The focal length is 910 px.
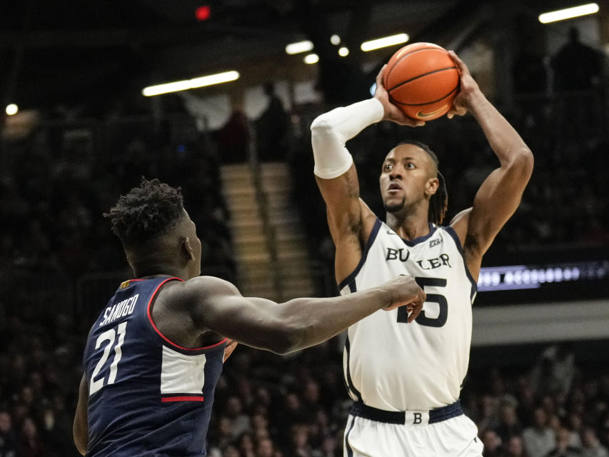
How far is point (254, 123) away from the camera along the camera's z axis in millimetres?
16817

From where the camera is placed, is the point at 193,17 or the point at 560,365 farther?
the point at 193,17

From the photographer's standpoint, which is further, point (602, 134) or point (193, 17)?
point (193, 17)

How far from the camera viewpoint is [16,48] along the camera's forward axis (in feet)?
55.1

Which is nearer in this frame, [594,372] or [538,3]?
[594,372]

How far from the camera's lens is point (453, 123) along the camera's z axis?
15.5 m

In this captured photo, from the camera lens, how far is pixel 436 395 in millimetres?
4252

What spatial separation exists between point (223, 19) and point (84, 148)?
3.53m

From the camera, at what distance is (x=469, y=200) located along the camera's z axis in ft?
46.5

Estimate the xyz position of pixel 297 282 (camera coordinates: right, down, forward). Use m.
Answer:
(-0.12, 0.89, 15.02)

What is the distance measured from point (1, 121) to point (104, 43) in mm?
2512

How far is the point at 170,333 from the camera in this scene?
9.72ft

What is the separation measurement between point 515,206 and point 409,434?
49.8 inches

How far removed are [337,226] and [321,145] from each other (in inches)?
16.7

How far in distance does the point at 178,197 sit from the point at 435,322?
162 cm

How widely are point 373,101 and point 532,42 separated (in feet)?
47.0

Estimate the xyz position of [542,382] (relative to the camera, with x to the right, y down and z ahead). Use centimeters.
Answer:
(351, 227, 1347)

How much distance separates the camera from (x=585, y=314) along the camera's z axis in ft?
45.8

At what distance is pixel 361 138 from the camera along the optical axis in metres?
15.7

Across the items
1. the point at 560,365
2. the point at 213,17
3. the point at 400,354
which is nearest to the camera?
the point at 400,354

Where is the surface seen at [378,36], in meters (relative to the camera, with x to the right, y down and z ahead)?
(1.58, -4.10, 19.46)

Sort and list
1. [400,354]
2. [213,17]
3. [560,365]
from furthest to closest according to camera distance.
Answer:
[213,17] > [560,365] > [400,354]

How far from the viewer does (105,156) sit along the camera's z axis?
51.7 ft
